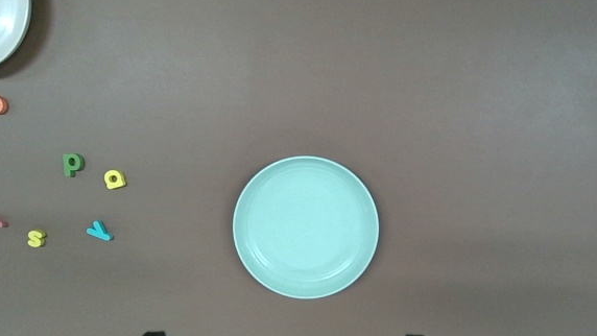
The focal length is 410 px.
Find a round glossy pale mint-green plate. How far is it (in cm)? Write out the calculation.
Pixel: (305, 229)
Edges: (233, 227), (378, 227)
Apparent span = 378 - 233 = 145 px
True span ~ 19.8 cm
Depth = focal length * true span / apparent span = 410 * 19.8 / 145 = 56.0 cm
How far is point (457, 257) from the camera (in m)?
0.574
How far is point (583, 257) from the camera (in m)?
0.569
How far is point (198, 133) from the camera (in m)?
0.558
